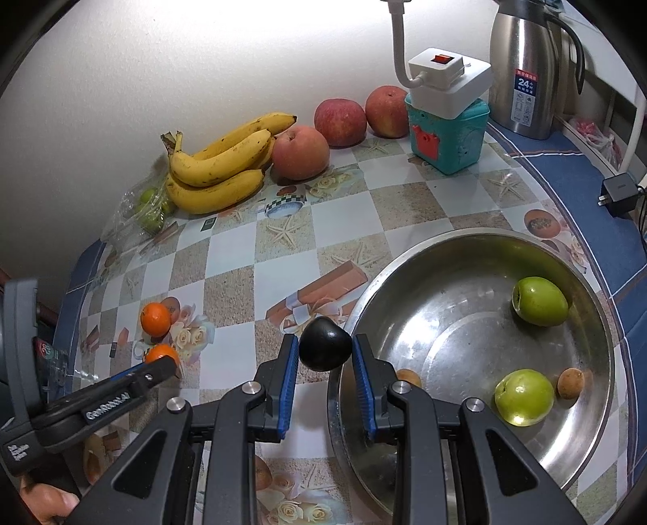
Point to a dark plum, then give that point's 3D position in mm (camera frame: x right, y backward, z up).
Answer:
(324,349), at (1, -118, -35)

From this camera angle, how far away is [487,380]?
5.61 inches

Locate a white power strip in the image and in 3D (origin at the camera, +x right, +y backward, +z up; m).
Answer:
[450, 93], at (0.108, -0.145, 0.156)

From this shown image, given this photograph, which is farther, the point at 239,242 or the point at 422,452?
the point at 239,242

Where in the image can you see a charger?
(619, 196)

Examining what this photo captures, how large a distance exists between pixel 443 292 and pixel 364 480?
15.0 centimetres

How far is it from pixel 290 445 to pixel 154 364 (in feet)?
0.402

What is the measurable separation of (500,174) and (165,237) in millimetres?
484

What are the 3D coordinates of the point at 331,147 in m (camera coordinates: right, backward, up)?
(0.013, -0.326, 0.190)

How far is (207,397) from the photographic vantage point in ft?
0.635

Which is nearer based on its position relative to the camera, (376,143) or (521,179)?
(521,179)

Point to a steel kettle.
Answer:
(524,65)

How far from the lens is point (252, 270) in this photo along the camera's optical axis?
24.6 centimetres

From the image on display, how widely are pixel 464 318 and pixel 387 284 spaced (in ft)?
0.236

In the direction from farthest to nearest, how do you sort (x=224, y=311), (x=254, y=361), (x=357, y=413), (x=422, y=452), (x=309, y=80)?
(x=309, y=80), (x=224, y=311), (x=254, y=361), (x=357, y=413), (x=422, y=452)

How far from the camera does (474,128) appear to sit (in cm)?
19.0

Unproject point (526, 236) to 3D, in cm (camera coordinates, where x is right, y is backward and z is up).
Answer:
(16.8, -15.1, 3.4)

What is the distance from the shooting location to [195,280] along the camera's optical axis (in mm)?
265

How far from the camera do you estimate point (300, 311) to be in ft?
0.692

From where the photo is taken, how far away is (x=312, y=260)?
0.764 feet

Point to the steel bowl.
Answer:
(586,456)

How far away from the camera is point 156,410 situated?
7.80 inches
